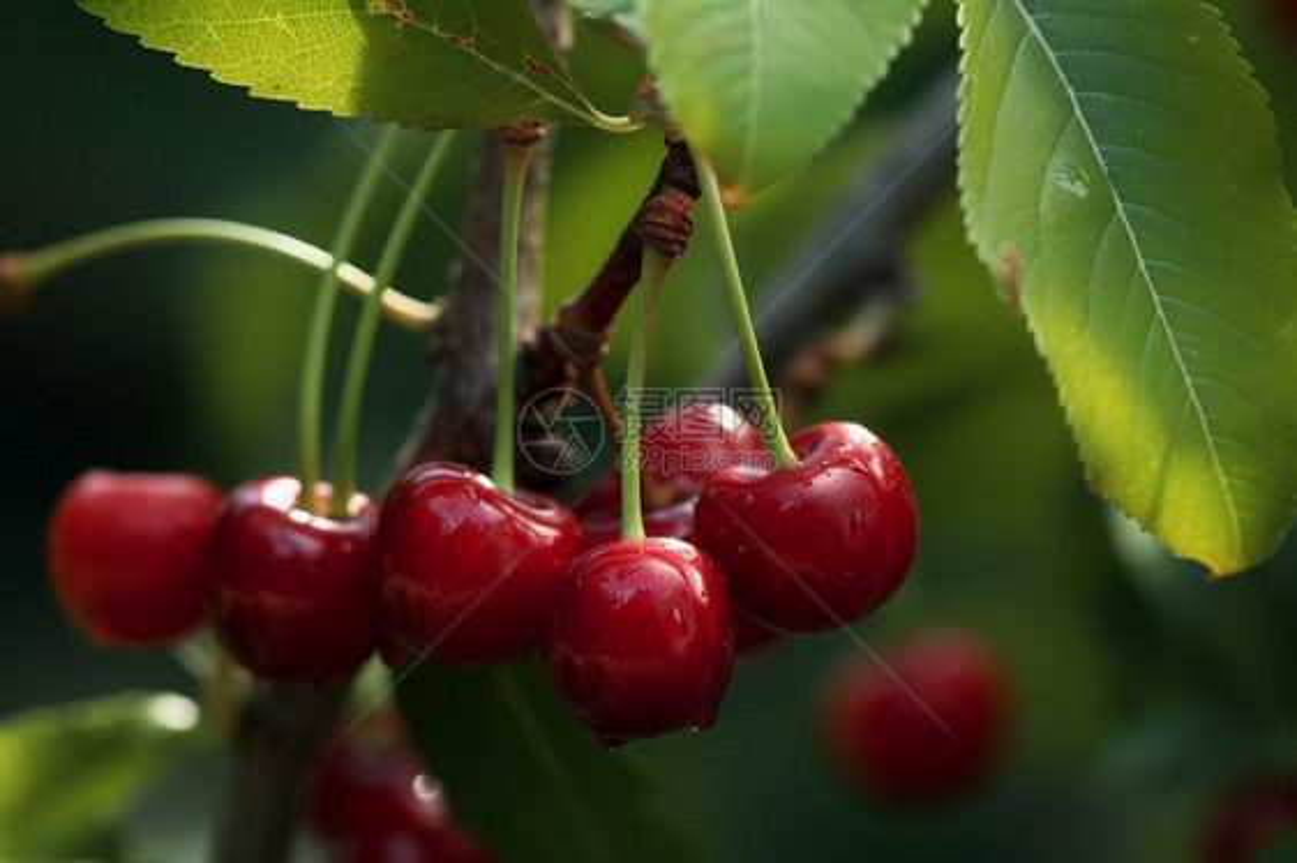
Query: Where along the depth axis is the cluster of cherries at [513, 568], counting from the camera in cm?
Result: Estimated at 25.4 centimeters.
Query: Where along the depth axis is the cherry at [813, 529], counting from the camera in cm?
Result: I'd say 25.2 centimeters.
Query: What's the distance from my viewpoint to the green stem at [326, 319] in cm?
Result: The camera is 28.8 centimeters from the green stem at [326, 319].
Query: How far off is the twig at [596, 310] from whoever took this picture in cm?
Result: I'd say 27.1 centimeters.
Query: Tell me how far into the scene the spot at [711, 651] sits, measured from the camera. Give it in cm.
Result: 24.8 centimeters from the camera.
Query: Q: distance between the cherry at [813, 529] and the twig at [596, 310] in cm?
Result: approx 3.7 centimeters
Query: The spot at [1261, 368] is how far from the camera in cm?
Result: It's about 25.3 centimeters away.
